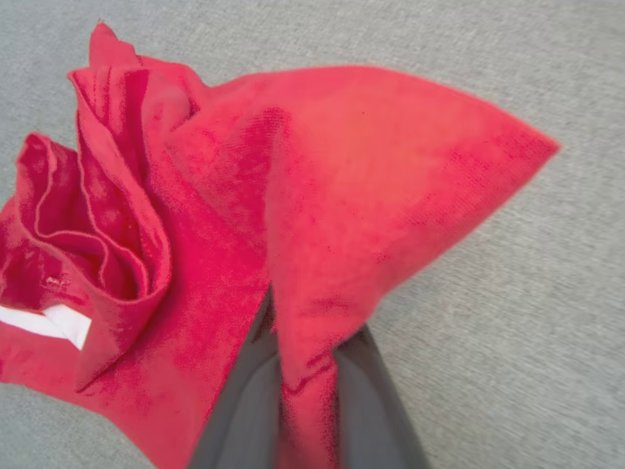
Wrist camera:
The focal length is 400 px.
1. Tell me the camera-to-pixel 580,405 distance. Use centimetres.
About 15 cm
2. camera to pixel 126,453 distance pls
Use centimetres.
About 18 cm
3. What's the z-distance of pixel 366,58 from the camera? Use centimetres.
About 21 cm
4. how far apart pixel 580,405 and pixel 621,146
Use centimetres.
About 11 cm
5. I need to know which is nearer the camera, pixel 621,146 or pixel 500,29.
Pixel 621,146
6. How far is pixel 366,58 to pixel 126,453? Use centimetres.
About 23 cm
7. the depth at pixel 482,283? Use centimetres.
About 16 cm
